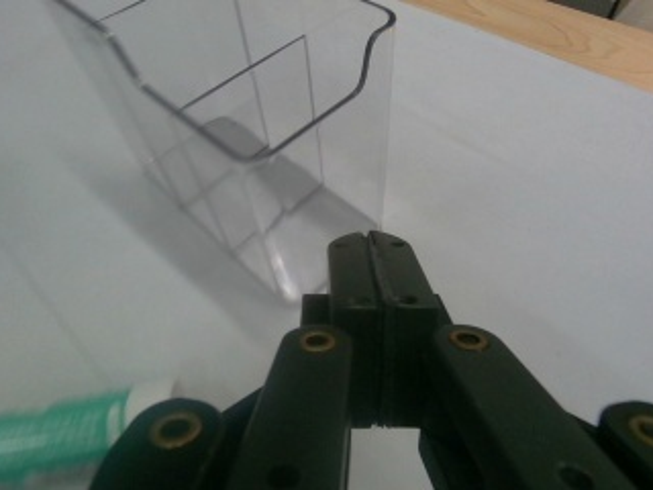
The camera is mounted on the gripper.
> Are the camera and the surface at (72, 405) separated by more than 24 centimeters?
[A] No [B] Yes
[A] No
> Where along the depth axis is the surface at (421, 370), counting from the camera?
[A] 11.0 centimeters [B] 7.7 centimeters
[B] 7.7 centimeters
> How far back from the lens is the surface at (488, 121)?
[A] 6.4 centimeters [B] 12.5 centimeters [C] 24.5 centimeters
[C] 24.5 centimeters
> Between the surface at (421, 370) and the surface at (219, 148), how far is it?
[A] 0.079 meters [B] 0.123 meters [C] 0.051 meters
[A] 0.079 meters
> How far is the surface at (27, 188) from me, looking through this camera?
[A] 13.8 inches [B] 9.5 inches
[B] 9.5 inches
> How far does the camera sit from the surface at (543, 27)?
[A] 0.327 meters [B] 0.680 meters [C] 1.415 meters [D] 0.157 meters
[A] 0.327 meters
